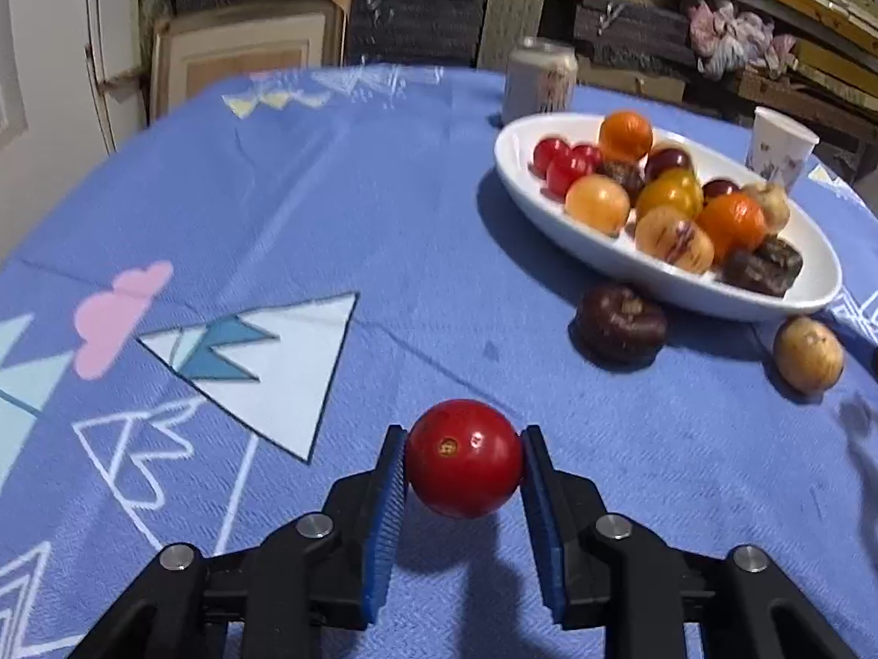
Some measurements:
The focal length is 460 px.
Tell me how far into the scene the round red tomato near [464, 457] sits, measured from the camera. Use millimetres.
about 107 mm
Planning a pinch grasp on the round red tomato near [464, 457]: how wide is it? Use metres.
about 0.030 m
